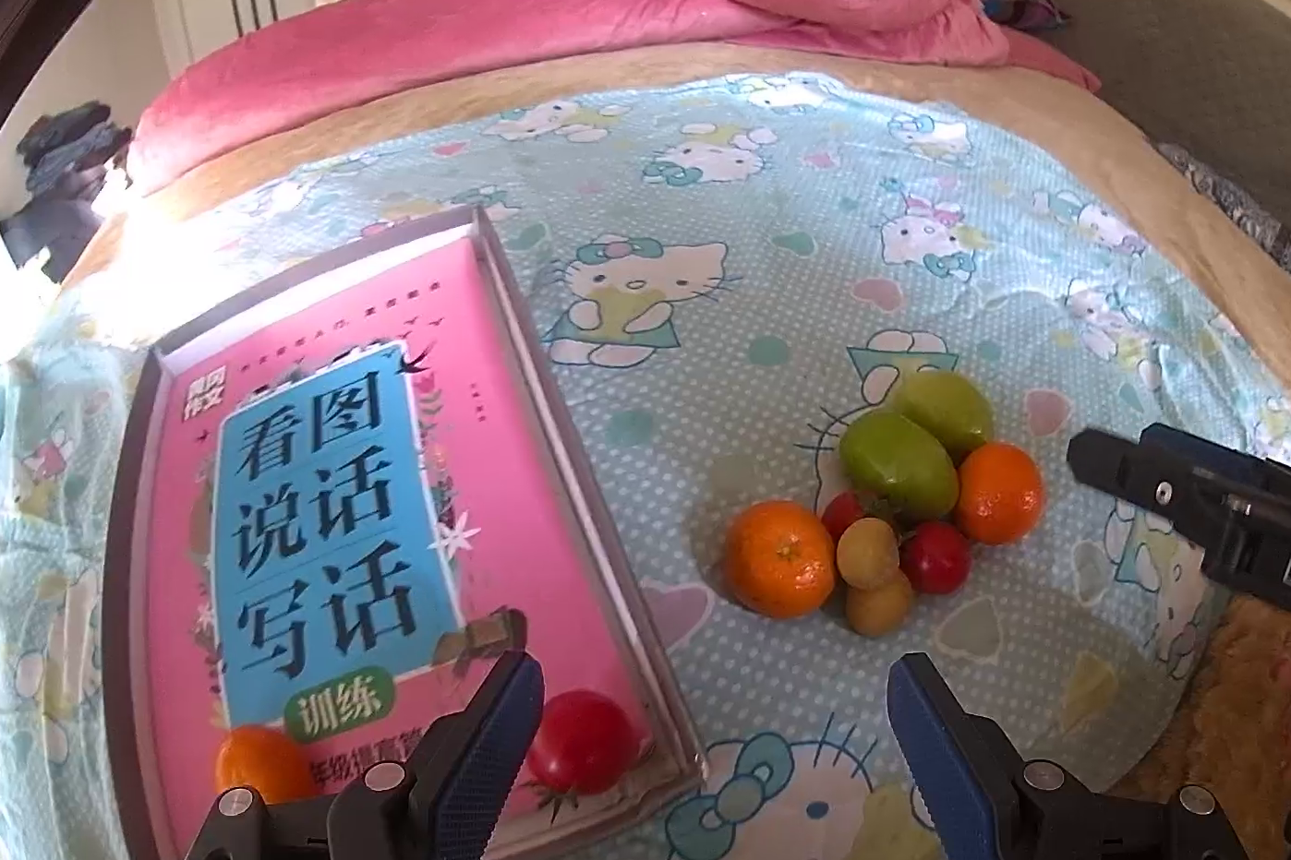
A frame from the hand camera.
- Measured side to side, is the tangerine-like orange at pixel (780, 550) larger than 19 millimetres?
- Yes
- Which is further into the scene, the Hello Kitty bedsheet at pixel (740, 255) or the pink-lined tray at pixel (355, 505)? Tell me briefly.
- It's the Hello Kitty bedsheet.
- depth of the red fruit at pixel (935, 555)
Tell me briefly.
- About 209 millimetres.
